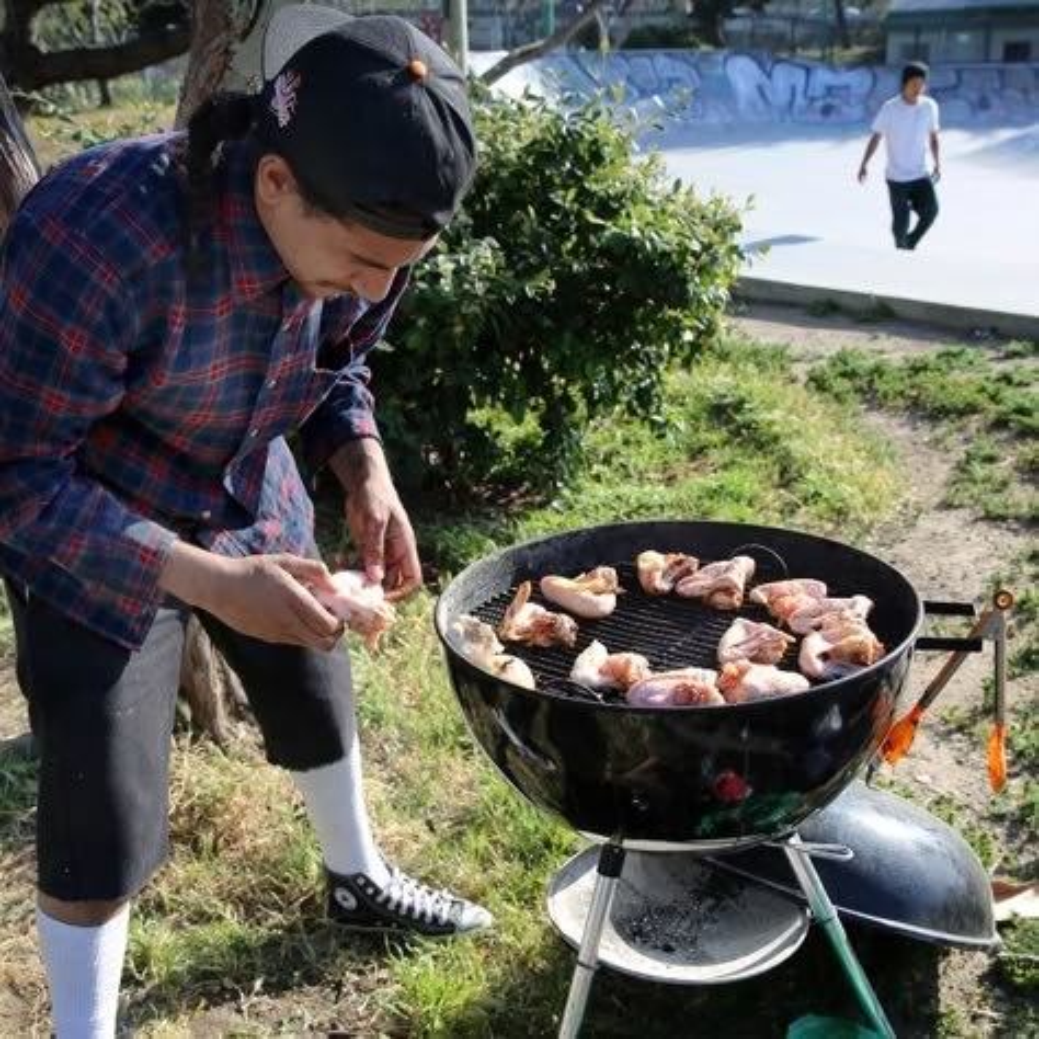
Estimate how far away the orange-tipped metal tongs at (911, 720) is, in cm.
269.5
